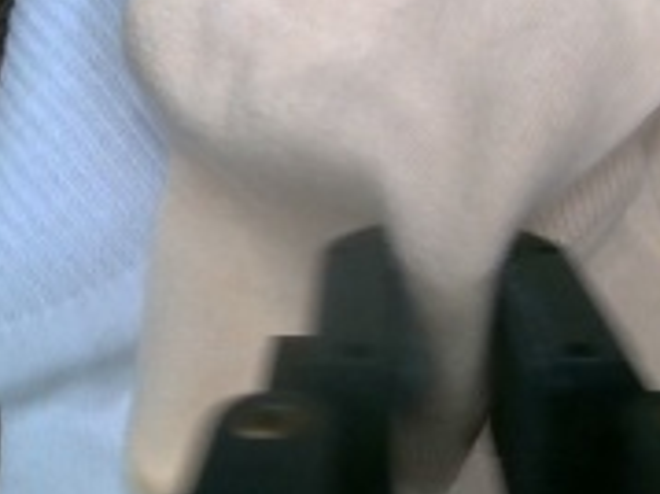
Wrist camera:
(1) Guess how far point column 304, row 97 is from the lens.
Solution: Somewhere near 10.7 centimetres.
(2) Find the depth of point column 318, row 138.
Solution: I'd say 10.6 centimetres.
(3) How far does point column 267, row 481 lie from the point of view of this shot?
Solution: Looks like 6.3 centimetres.
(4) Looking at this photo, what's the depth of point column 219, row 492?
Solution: It's roughly 6.2 centimetres from the lens.
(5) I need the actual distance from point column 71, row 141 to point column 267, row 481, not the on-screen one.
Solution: My estimate is 9.3 centimetres.
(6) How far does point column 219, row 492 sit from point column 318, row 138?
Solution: approx 5.5 centimetres
